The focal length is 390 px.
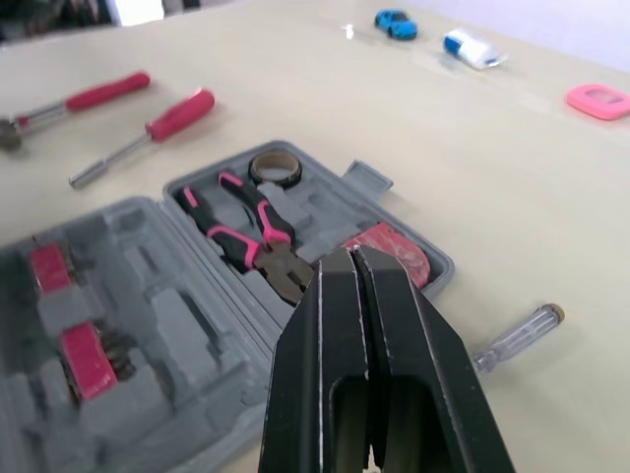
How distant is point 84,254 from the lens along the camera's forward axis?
0.255 meters

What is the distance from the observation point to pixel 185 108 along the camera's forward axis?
38.6 cm

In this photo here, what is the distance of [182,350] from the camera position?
0.204 meters

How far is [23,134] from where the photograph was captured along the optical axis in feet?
1.267

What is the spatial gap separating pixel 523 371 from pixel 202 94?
37.9 cm

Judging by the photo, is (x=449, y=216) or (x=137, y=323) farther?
(x=449, y=216)

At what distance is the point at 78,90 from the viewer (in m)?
0.464

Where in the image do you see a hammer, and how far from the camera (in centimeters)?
(90,97), 42.2 centimeters

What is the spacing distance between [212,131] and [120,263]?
195mm

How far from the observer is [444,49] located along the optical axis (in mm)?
589

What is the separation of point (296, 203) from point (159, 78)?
0.324 m

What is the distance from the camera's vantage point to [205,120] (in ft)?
1.356

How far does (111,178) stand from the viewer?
335 mm

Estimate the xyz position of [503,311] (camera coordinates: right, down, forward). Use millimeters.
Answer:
(118, 47, 239)

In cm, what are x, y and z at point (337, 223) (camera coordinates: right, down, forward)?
(1.6, -1.0, 28.5)

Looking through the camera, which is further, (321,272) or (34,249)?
(34,249)

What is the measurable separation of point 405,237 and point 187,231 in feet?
0.494

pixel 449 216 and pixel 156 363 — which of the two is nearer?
pixel 156 363
